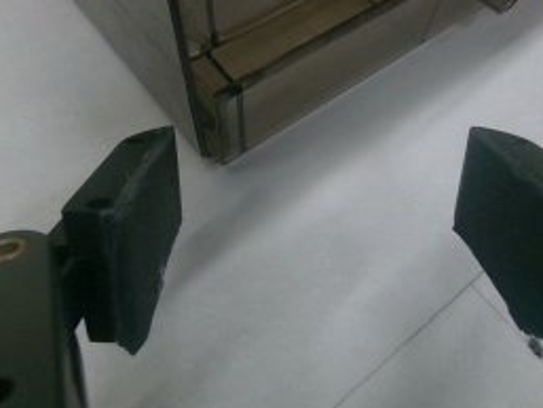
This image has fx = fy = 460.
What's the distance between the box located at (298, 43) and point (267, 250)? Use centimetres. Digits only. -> 5.2
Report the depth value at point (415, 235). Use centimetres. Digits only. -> 12.2
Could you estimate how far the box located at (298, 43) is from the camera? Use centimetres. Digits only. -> 11.1
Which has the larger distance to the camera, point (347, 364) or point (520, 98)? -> point (520, 98)
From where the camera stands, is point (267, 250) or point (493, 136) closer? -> point (493, 136)
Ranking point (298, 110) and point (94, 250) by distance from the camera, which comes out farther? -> point (298, 110)
